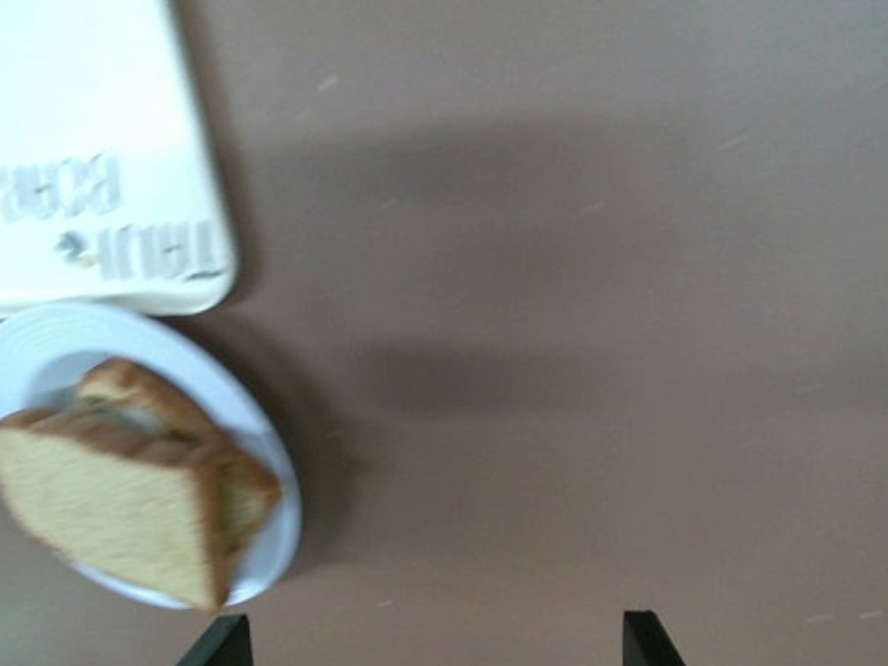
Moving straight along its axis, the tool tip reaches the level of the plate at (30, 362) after 8.4in.
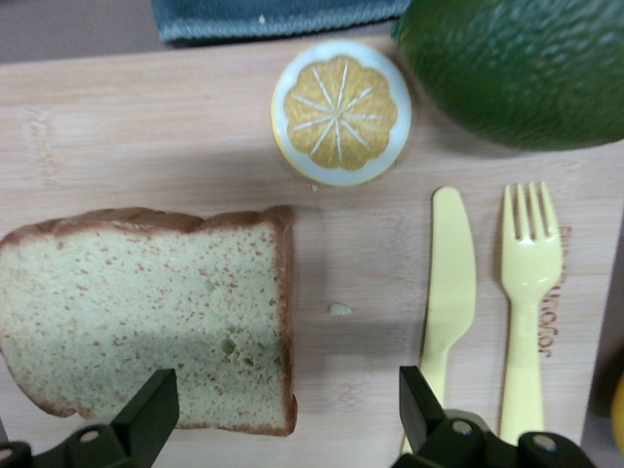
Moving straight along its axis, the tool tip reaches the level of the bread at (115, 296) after 0.5in.
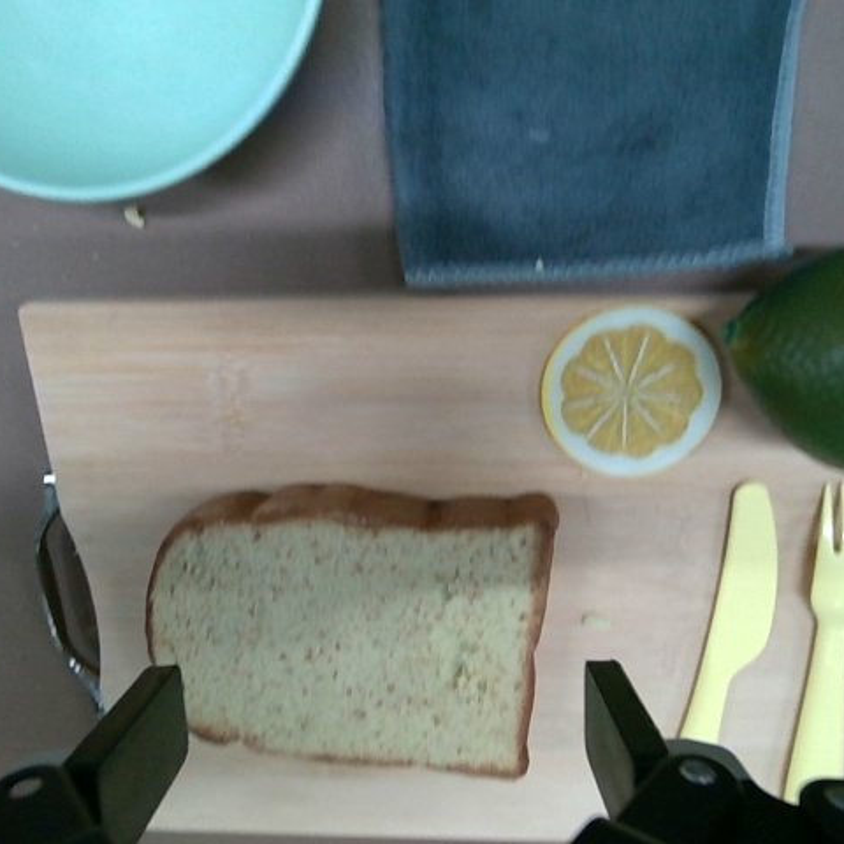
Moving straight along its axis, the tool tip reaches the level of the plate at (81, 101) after 1.9in.
